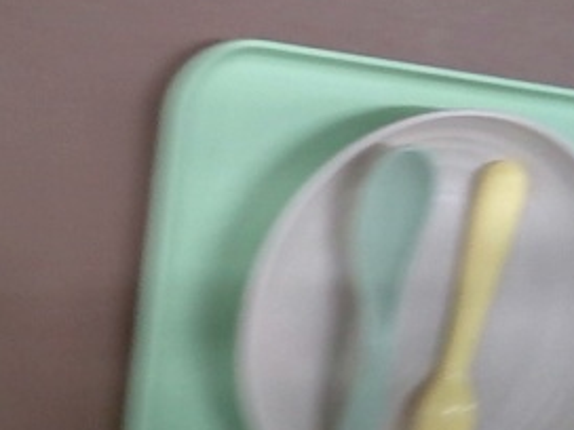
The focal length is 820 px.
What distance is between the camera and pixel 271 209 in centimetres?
35.0

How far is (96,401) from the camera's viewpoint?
344 mm

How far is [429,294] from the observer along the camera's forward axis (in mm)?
370

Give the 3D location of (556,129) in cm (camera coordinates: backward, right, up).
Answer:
(-38.9, 12.8, 4.1)

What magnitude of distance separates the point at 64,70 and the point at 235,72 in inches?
2.68

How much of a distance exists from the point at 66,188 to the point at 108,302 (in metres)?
0.05

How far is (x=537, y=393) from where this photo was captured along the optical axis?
15.74 inches

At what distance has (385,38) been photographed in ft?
1.18

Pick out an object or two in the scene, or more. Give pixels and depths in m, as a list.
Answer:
- plate [568, 302]: 0.396 m

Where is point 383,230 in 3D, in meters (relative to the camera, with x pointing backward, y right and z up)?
(-0.354, 0.041, -0.007)

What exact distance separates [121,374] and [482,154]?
0.18m

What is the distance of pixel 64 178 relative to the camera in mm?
324

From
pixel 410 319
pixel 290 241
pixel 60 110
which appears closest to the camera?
pixel 60 110

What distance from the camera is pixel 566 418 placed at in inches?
15.80

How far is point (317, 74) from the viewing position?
0.35 metres

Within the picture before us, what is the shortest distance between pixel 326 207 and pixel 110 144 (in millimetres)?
93

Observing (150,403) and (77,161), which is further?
(150,403)
